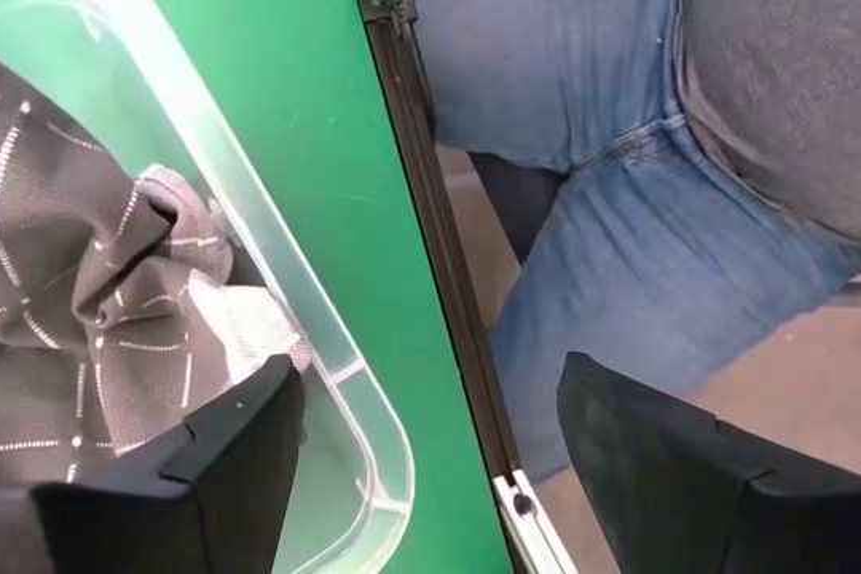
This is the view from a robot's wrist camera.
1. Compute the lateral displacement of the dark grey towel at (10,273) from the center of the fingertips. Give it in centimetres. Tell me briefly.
About 11.6 cm to the left, I think.
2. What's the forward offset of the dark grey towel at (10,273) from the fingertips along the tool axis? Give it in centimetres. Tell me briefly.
Close to 4.2 cm.
